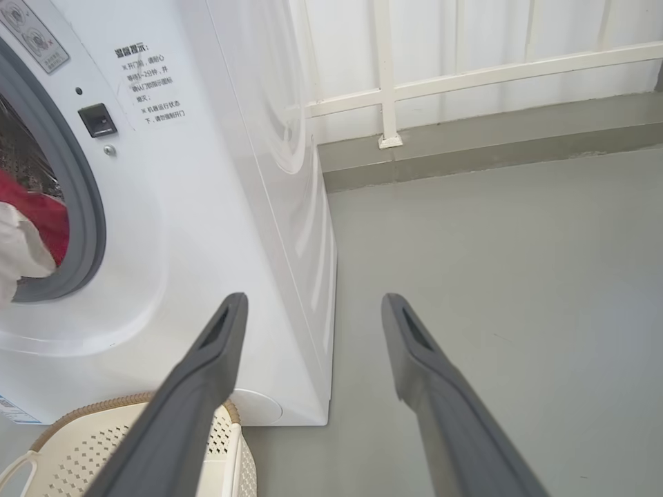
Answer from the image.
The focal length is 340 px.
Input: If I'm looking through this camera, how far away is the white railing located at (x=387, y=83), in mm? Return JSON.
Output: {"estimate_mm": 1109}
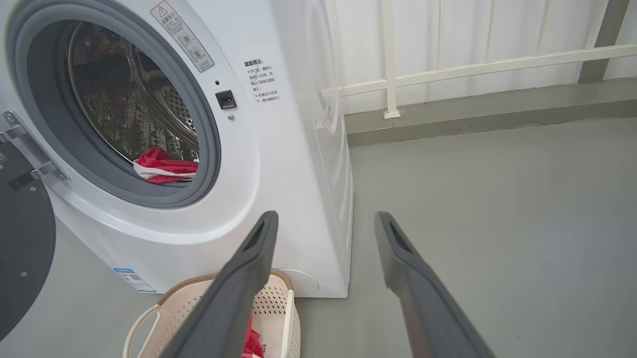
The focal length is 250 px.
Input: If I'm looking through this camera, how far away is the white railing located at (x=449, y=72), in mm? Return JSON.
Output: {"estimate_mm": 1091}
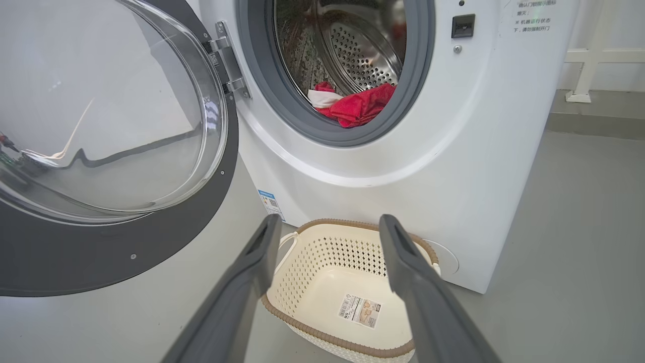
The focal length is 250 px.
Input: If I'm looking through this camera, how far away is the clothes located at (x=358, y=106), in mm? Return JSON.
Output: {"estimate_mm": 466}
